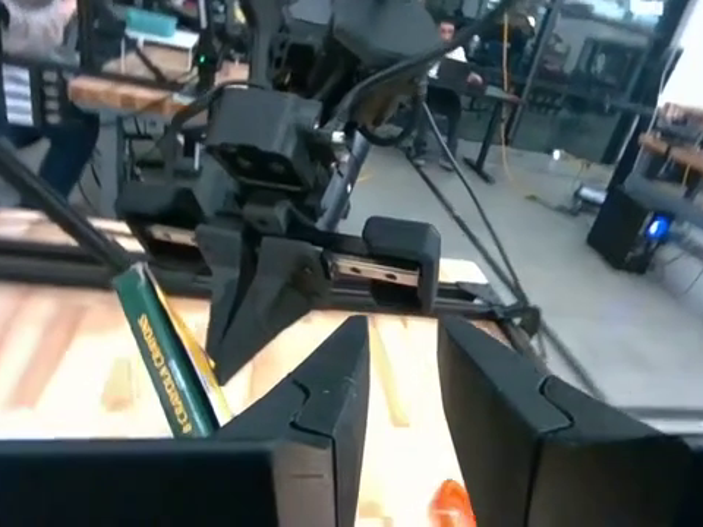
> checking depth order, the surface at x=589, y=88 or the box @ x=164, y=365 nearer the camera?
(A) the box @ x=164, y=365 (B) the surface at x=589, y=88
(A)
> Find the distance between the surface at x=110, y=170 and the camera.
(A) 10 feet (B) 5 feet
(B)
> please estimate depth for the surface at x=672, y=385
(A) 4 feet (B) 7 feet
(B)
> Estimate how far the surface at x=110, y=170 lies from the surface at x=482, y=182 in the physical scene.
(A) 12 feet (B) 7 feet (C) 30 feet (D) 19 feet
(A)
> Guess how far the surface at x=482, y=182 is from the lens.
(A) 8 feet (B) 15 feet (C) 51 feet (D) 27 feet
(B)
> Let me check the distance from the box @ x=164, y=365 to the surface at x=589, y=88.
(A) 34 feet (B) 17 feet
(B)
> What is the distance between the camera and the surface at x=160, y=66?
(A) 5 feet (B) 3 feet
(A)
